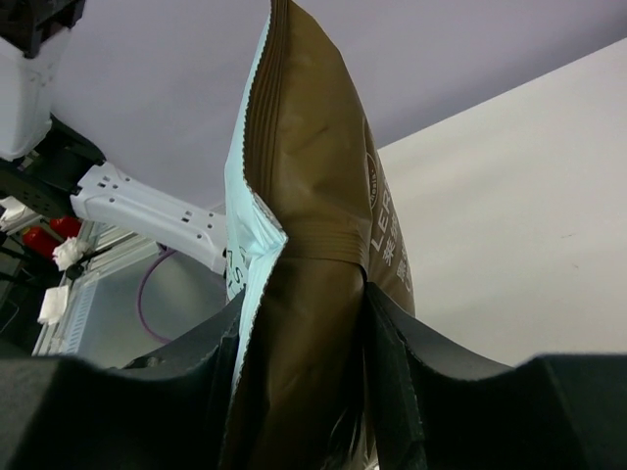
The depth of point <26, 29> is 261 mm.
Weighing point <399, 155> against point <301, 323> for camera distance, the nearer is point <301, 323>.
As the crow flies, point <26, 29> to point <24, 163> is 205 mm.
Depth-wise, of point <324, 177> and point <489, 327>, the nearer is point <324, 177>.
